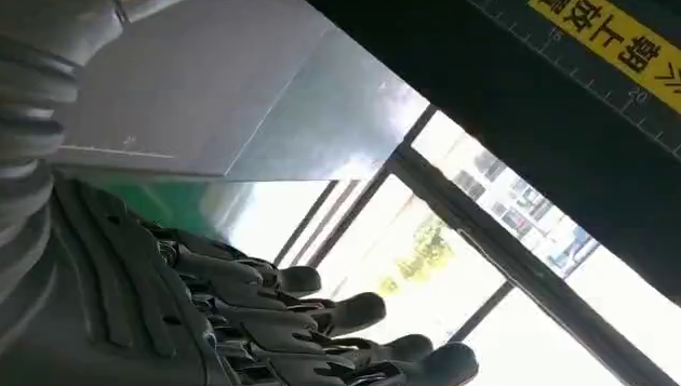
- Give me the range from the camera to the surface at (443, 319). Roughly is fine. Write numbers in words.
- two hundred seventy-eight centimetres
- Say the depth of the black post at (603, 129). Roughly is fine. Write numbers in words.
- nineteen centimetres
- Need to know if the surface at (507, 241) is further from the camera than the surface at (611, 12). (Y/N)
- Y
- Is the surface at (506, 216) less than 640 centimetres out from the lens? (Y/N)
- Y
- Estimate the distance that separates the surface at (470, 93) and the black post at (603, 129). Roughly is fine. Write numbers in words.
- six centimetres
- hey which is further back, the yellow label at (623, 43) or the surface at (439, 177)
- the surface at (439, 177)
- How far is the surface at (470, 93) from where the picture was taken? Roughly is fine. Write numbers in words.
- twenty-one centimetres
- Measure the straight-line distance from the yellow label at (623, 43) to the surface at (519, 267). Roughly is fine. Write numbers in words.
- two hundred sixty-two centimetres
